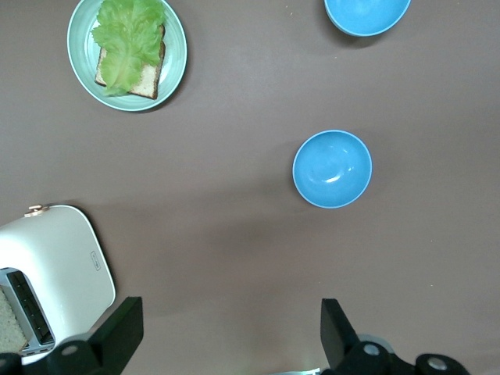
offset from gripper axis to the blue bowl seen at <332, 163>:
15 centimetres right / 8 centimetres up
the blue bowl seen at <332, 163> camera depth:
55 centimetres
